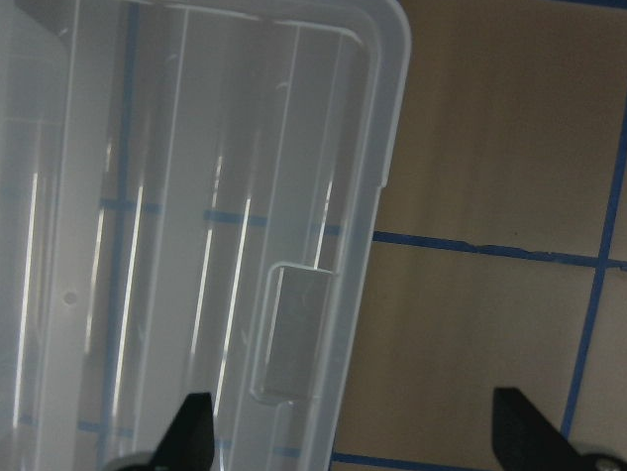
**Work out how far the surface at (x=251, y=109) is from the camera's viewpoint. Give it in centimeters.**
43.4 cm or so.

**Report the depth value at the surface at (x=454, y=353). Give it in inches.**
The camera is 18.2 in from the surface at (x=454, y=353).

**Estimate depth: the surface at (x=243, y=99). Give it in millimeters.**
The depth is 433 mm.

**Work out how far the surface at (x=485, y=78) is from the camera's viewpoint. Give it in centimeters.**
Maybe 42.5 cm.

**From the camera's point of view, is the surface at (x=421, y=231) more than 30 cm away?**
yes

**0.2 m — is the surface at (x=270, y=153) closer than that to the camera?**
no

